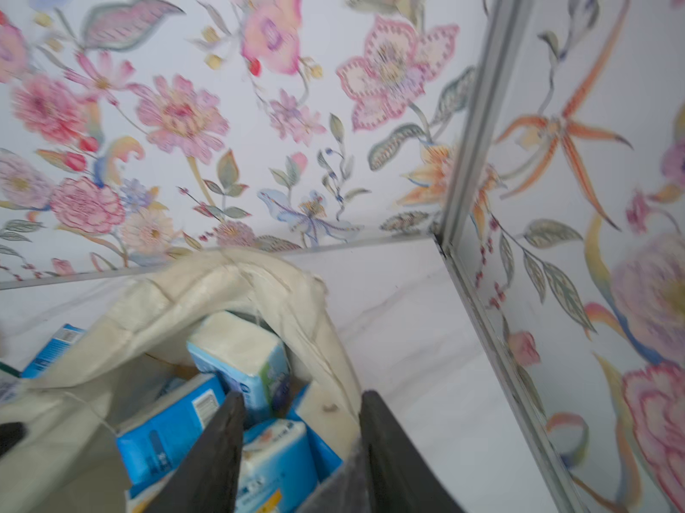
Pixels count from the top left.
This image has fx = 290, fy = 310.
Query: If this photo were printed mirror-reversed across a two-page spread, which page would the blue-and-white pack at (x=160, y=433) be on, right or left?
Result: right
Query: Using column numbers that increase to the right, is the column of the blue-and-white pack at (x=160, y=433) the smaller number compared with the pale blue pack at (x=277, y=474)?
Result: yes
